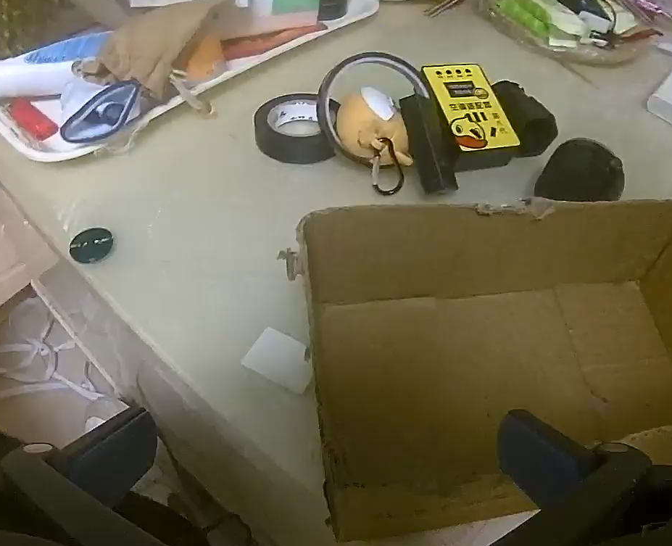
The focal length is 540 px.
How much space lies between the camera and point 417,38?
1.794ft

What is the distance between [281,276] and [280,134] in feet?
0.395

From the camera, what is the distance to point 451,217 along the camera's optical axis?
26.1 cm

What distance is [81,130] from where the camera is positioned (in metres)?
0.354

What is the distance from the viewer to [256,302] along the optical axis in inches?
12.24

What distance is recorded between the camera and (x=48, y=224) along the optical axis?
0.347 metres

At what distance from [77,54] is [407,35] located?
343 millimetres

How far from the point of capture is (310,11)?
0.509 metres

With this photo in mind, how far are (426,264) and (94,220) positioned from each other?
0.229m

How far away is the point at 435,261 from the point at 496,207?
0.044 metres

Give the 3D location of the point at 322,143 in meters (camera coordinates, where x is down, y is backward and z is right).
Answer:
(-0.095, -0.388, -0.010)

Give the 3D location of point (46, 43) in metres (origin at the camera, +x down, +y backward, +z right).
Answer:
(-0.238, -0.461, -0.296)

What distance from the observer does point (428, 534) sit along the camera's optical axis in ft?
0.729

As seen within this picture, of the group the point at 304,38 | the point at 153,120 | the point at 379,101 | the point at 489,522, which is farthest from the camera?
the point at 304,38

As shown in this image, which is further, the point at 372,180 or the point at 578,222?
the point at 372,180

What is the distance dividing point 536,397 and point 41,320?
31.40 inches

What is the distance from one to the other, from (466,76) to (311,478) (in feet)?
1.051

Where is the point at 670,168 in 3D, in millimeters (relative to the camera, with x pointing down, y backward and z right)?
(-99, -425, 311)

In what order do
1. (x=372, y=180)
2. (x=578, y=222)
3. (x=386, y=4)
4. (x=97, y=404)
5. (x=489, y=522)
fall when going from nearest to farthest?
(x=489, y=522) < (x=578, y=222) < (x=372, y=180) < (x=386, y=4) < (x=97, y=404)

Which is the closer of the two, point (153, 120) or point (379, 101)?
point (379, 101)

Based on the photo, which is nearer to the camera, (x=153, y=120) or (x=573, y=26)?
(x=153, y=120)

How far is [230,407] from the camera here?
0.267 meters

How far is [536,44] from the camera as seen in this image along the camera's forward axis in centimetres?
53.5
